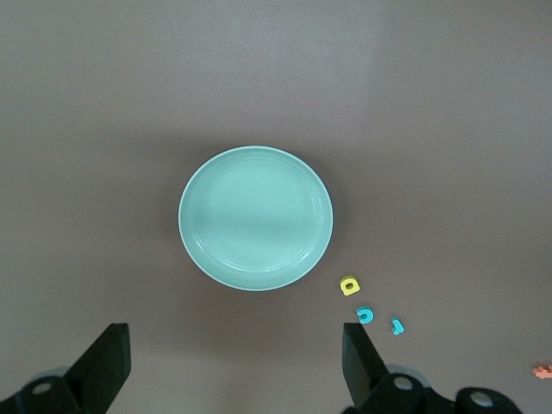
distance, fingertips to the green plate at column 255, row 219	0.323 m
